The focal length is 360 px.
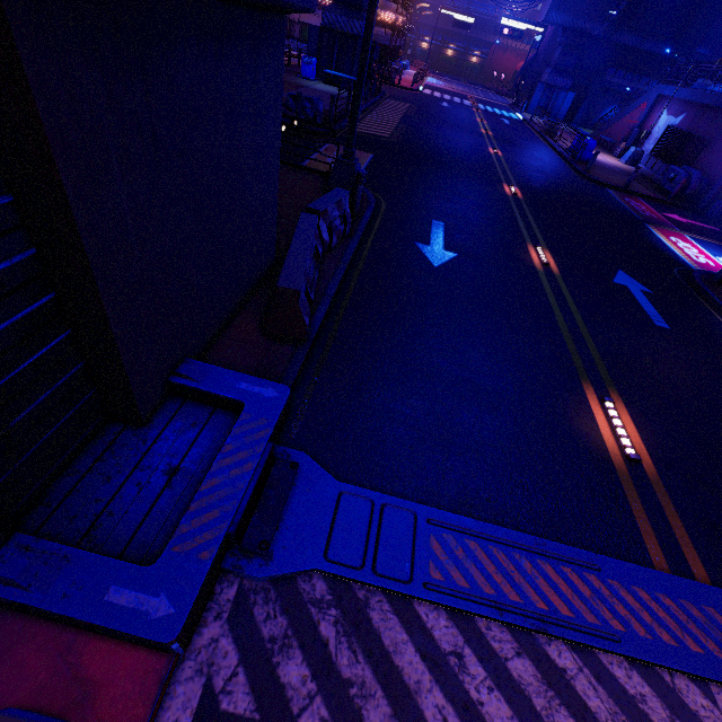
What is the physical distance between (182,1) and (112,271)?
2.08 m

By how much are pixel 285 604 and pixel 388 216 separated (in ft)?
30.7

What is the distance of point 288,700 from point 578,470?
4198mm

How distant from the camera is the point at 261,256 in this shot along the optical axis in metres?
5.86

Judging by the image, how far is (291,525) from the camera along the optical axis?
3.48 meters

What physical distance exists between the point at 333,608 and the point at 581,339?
6846 millimetres

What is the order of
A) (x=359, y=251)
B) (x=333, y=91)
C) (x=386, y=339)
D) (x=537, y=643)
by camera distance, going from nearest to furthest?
1. (x=537, y=643)
2. (x=386, y=339)
3. (x=359, y=251)
4. (x=333, y=91)

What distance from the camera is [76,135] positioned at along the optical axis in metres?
2.16

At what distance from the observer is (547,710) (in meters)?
2.96

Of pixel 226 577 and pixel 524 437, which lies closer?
pixel 226 577

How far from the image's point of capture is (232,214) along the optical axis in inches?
176

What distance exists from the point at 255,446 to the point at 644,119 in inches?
1463

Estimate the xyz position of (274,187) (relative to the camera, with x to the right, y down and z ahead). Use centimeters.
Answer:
(-134, -269, 561)

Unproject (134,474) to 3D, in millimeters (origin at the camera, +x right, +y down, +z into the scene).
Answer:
(-2151, 1078, 3434)

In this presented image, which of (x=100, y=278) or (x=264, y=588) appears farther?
(x=264, y=588)

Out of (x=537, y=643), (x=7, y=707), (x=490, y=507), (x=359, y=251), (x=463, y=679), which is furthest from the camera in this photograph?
(x=359, y=251)

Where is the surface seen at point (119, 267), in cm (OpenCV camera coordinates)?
(-188, -72, 281)

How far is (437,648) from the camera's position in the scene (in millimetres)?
3107

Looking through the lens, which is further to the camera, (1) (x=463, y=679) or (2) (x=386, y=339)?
(2) (x=386, y=339)

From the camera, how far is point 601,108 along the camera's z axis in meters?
38.6

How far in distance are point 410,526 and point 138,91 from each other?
170 inches

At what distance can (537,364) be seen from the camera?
6.39 m

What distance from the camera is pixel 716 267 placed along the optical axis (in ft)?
42.2
